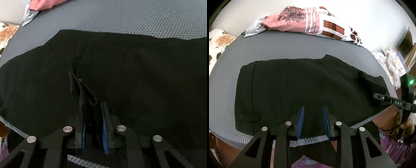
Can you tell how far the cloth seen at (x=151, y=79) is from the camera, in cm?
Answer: ~14.0 cm
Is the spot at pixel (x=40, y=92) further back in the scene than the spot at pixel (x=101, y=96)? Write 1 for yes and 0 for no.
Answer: 1
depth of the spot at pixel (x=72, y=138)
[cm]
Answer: ~7.7 cm
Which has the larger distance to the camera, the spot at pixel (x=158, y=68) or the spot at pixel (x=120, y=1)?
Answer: the spot at pixel (x=120, y=1)
